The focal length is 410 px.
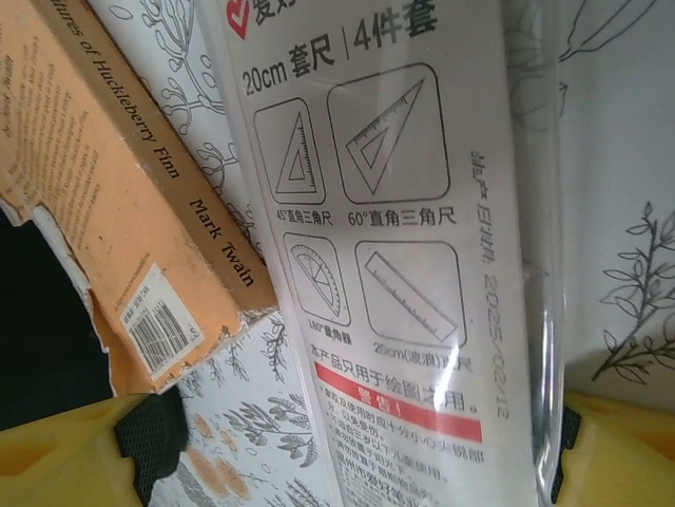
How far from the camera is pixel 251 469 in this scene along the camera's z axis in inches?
8.80

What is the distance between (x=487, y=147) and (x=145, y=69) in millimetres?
122

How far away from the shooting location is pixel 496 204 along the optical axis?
0.231ft

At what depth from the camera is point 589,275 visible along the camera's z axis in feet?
0.25

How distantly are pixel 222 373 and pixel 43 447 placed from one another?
128mm

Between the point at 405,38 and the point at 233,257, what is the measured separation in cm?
8.3

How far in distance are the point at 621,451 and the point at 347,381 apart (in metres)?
0.07

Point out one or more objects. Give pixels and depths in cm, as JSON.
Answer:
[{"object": "packet", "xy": [390, 265], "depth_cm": 8.7}, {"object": "orange book", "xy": [117, 211], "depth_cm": 14.5}]

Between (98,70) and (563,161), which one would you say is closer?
(563,161)

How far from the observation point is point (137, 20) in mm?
130

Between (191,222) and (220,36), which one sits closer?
(220,36)

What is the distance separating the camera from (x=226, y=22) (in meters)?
0.10

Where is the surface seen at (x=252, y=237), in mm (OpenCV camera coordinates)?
(-28, -5, 133)

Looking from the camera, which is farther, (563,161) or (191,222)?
(191,222)

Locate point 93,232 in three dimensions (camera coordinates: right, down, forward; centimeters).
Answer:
(-10.0, -0.8, 16.5)

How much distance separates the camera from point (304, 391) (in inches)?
5.95

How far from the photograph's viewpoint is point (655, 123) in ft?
0.20

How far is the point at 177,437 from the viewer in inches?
10.49
